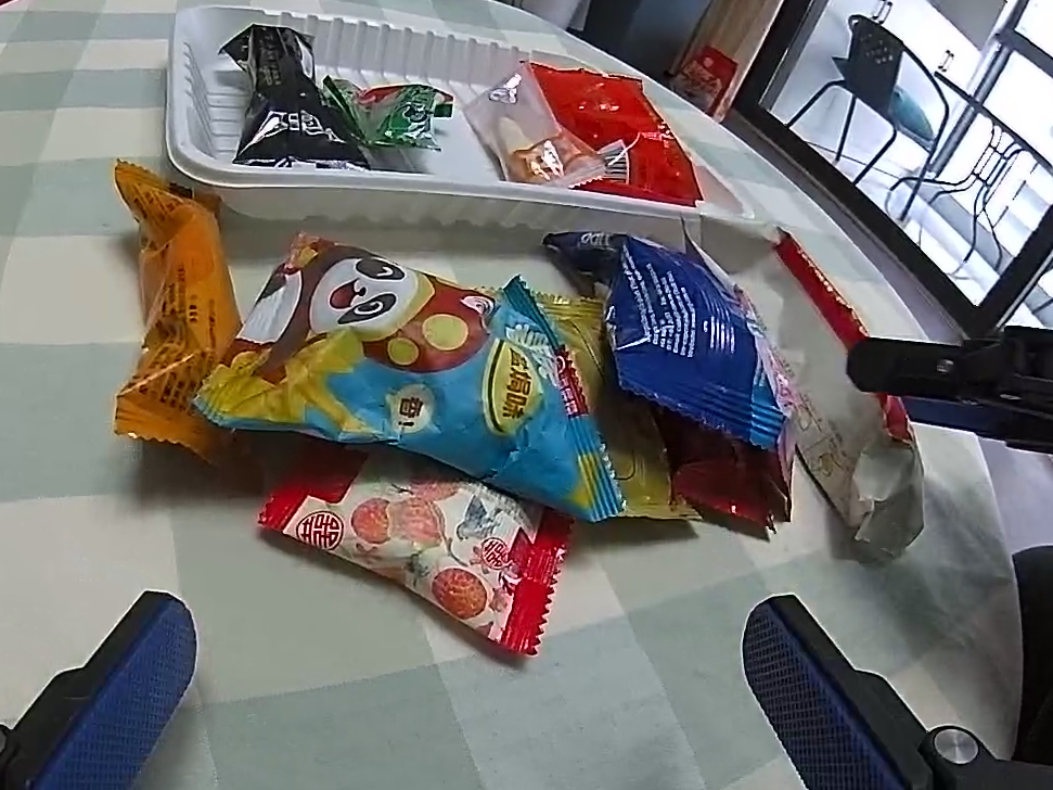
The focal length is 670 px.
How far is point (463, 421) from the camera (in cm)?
15.2
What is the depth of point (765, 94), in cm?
243.4
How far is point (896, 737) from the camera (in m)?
0.07
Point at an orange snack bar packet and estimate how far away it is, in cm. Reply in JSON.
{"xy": [183, 284], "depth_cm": 16.1}
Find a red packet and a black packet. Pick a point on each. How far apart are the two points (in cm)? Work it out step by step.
Red packet: at (473, 549), depth ~ 15.1 cm
Black packet: at (292, 128), depth ~ 23.9 cm
Difference across the image ~ 15.8 cm
Depth difference = 23.9 - 15.1 = 8.8 cm
Distance = sqrt(difference across the image**2 + depth difference**2) = sqrt(15.8**2 + 8.8**2) = 18.1 cm
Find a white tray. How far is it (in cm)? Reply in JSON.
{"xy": [454, 182], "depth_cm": 23.1}
